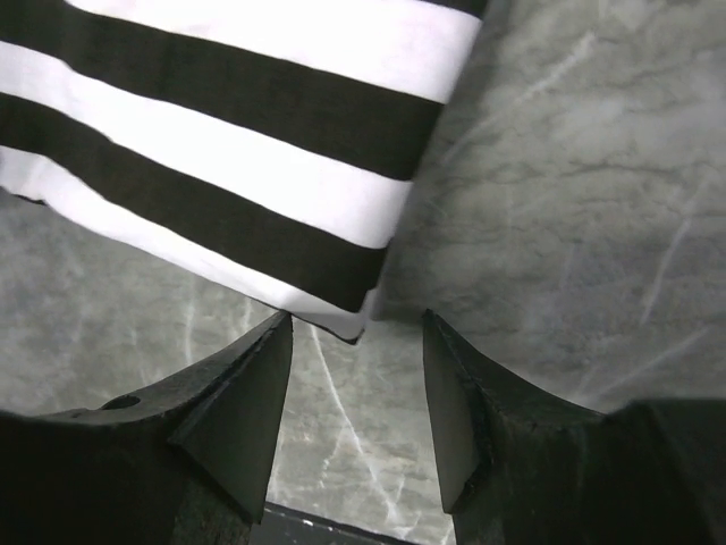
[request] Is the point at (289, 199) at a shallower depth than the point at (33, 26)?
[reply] yes
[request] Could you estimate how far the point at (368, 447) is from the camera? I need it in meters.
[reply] 0.188 meters
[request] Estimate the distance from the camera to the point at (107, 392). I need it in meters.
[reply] 0.260 meters
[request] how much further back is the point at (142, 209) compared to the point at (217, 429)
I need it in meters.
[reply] 0.065 meters
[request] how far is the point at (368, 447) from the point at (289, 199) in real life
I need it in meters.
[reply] 0.117 meters
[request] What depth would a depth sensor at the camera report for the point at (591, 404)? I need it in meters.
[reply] 0.138 meters
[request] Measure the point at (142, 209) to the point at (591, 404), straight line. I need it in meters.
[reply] 0.157 meters
